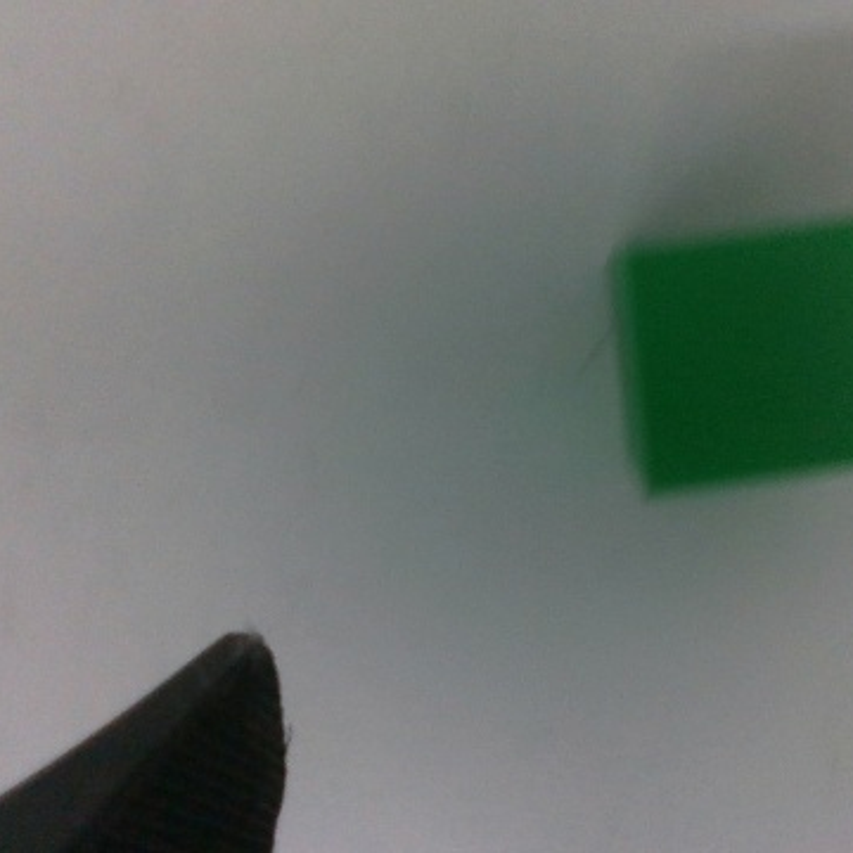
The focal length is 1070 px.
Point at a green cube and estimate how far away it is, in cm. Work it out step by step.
Position in the image: (749, 351)
Edge pixels: (737, 230), (765, 480)
Span in pixels = sqrt((765 - 737)^2 + (480 - 230)^2) = 252 px
Actual span: about 5.0 cm
Distance from the camera = focal length * actual span / span in pixels = 1070 * 5.0 / 252 = 21.2 cm
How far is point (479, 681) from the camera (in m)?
0.271
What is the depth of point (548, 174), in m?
0.257
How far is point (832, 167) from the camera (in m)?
0.257
